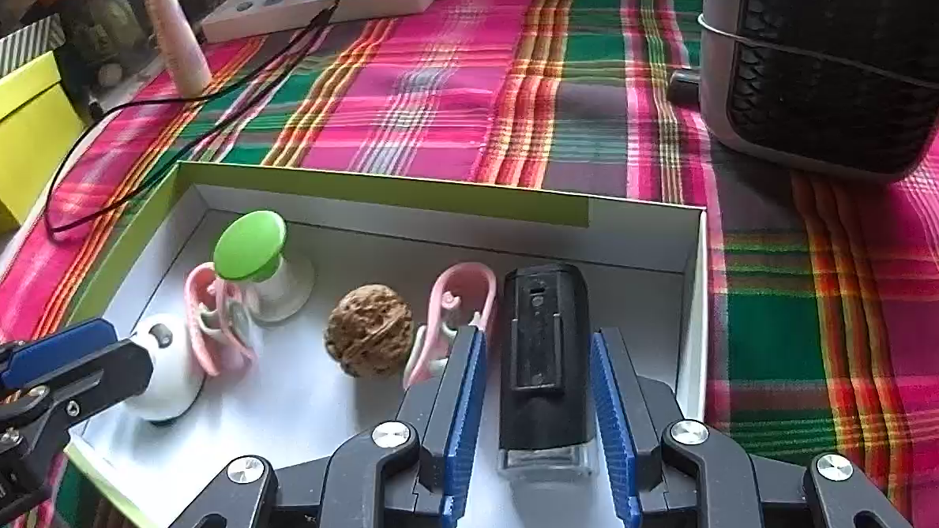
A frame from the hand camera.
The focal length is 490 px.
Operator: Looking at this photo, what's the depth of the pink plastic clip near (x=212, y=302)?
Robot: 16.5 cm from the camera.
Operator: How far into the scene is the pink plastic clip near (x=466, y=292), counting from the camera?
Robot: The camera is 15.6 cm from the pink plastic clip near (x=466, y=292).
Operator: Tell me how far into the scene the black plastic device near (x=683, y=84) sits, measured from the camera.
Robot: Close to 24.1 cm.
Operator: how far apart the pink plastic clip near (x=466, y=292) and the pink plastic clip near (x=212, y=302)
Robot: They're about 10.9 cm apart.
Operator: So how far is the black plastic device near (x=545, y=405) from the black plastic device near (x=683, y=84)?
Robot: I'd say 18.5 cm.
